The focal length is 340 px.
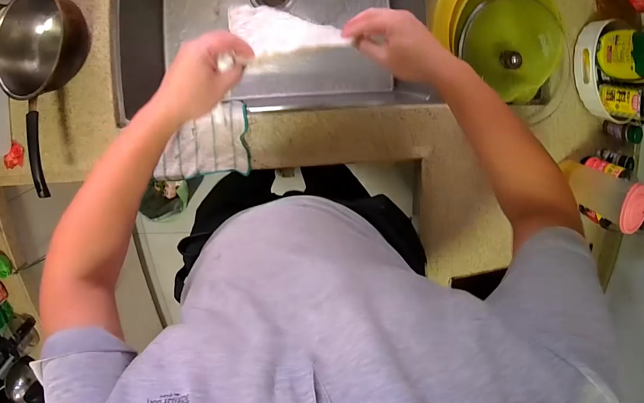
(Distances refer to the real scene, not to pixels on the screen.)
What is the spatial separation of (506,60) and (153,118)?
0.556m

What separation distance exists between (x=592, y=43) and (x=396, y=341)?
2.134 ft

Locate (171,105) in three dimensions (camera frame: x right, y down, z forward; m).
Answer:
(-0.160, -0.098, 0.322)

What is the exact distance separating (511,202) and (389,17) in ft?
0.835

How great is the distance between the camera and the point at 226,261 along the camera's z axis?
33.1 cm

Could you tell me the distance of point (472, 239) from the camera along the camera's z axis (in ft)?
2.041

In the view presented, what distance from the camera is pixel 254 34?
426 millimetres

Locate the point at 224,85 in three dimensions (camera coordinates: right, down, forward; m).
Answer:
(-0.113, -0.130, 0.362)

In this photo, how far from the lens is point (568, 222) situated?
0.312 meters

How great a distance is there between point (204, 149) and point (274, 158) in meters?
0.116

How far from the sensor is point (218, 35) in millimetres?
345

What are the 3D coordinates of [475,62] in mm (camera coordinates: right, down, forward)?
(311, -270, 589)

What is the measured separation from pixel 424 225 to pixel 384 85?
0.326 m

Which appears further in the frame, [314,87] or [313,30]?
[314,87]

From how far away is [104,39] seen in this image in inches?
17.39

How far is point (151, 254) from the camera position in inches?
53.77

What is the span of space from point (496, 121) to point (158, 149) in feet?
1.208

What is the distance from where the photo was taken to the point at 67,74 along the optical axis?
431 mm

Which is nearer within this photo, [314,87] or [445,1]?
[445,1]

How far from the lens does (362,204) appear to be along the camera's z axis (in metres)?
0.495
